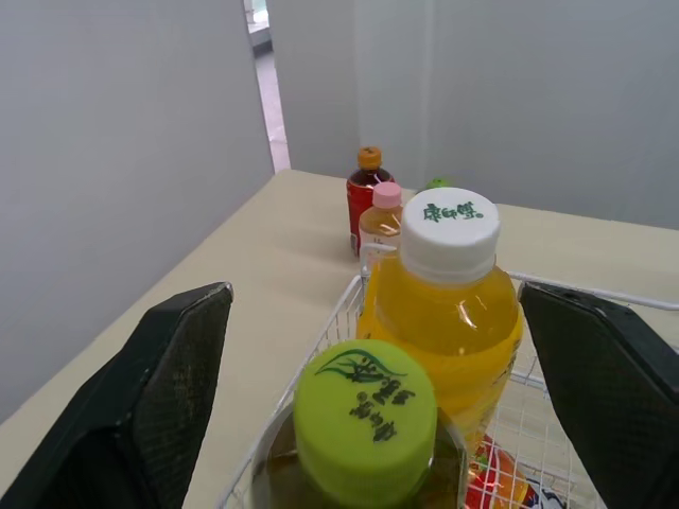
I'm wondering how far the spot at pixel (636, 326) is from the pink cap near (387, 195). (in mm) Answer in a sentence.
distance from the pink cap near (387, 195) to the spot at pixel (636, 326) is roughly 370 mm
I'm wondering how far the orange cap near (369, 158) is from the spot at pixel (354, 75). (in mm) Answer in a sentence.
distance from the spot at pixel (354, 75) to the orange cap near (369, 158) is roughly 390 mm
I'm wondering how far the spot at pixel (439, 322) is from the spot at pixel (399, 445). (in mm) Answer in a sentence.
distance from the spot at pixel (399, 445) to the spot at pixel (439, 322) is roughly 66 mm
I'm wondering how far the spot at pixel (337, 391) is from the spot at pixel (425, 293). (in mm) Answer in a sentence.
distance from the spot at pixel (425, 293) to the spot at pixel (337, 391) is roughly 59 mm
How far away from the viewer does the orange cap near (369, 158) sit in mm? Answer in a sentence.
The orange cap near (369, 158) sits 499 mm from the camera.
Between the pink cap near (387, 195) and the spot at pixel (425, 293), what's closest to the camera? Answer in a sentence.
Of the spot at pixel (425, 293) and the pink cap near (387, 195), the one nearer the lens is the spot at pixel (425, 293).
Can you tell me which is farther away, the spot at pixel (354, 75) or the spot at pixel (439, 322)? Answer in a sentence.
Of the spot at pixel (354, 75) and the spot at pixel (439, 322), the one sitting further away is the spot at pixel (354, 75).
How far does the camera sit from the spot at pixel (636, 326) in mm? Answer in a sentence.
The distance between the lens and the spot at pixel (636, 326) is 70 mm.
